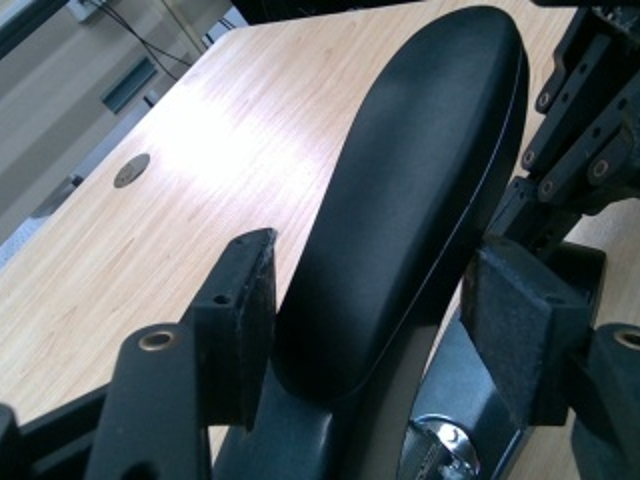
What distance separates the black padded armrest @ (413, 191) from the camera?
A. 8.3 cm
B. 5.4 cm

A.

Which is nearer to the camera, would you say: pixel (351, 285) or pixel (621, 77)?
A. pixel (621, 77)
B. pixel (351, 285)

B.

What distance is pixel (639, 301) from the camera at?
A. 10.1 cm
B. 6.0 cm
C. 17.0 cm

C.

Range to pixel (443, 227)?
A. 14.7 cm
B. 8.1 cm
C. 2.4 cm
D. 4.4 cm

B.

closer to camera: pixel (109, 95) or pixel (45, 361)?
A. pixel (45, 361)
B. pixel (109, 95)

A.

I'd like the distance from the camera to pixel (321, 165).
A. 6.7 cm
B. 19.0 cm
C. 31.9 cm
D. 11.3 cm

C.

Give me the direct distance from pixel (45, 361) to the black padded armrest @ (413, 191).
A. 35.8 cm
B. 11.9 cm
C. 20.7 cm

A.

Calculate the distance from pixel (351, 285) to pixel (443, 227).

2.1 cm.

